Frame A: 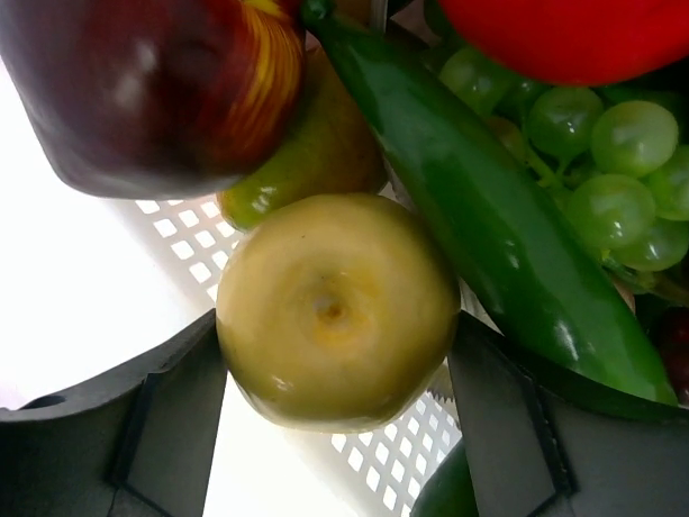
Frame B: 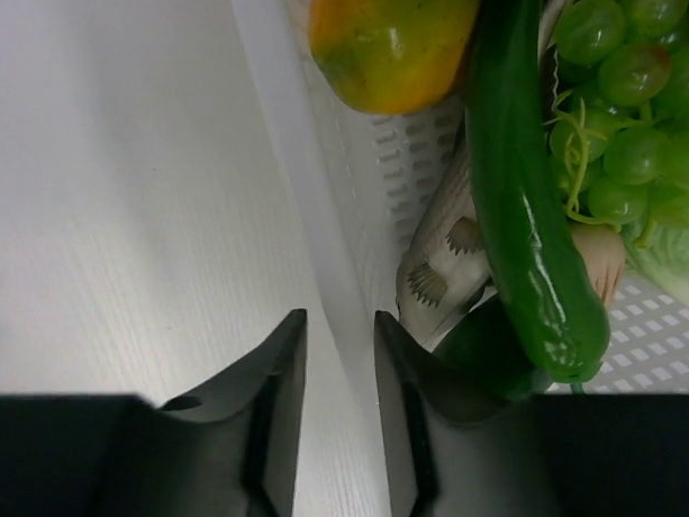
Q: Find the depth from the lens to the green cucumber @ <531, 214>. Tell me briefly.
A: Its depth is about 129 mm.
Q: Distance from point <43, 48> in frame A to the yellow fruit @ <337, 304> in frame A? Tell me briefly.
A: That's roughly 90 mm.
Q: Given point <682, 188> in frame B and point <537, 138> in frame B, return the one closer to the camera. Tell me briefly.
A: Pretty sure it's point <537, 138> in frame B.
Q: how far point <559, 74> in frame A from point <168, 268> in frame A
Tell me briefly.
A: Straight line: 129 mm.
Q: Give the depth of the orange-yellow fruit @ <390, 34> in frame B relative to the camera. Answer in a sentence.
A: The camera is 142 mm from the orange-yellow fruit @ <390, 34> in frame B.
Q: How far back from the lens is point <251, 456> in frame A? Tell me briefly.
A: 284 mm, roughly.
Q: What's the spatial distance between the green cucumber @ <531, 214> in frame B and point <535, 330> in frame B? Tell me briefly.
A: Roughly 37 mm.
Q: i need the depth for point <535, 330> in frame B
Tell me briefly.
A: Roughly 136 mm.
